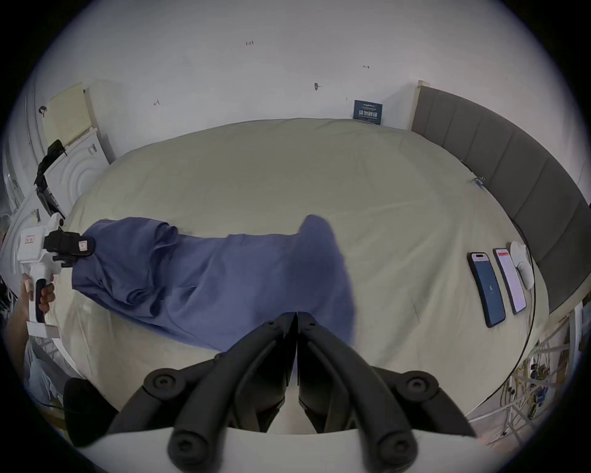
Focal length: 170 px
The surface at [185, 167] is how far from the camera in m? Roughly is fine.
0.44 meters.
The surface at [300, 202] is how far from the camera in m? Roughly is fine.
0.31 meters.
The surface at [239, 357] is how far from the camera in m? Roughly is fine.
0.06 meters.
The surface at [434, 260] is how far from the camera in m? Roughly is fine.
0.22 meters.
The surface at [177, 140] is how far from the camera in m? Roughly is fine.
0.71 meters.
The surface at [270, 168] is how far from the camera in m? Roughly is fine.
0.39 meters.
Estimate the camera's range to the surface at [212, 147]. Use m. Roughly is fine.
0.53 meters.
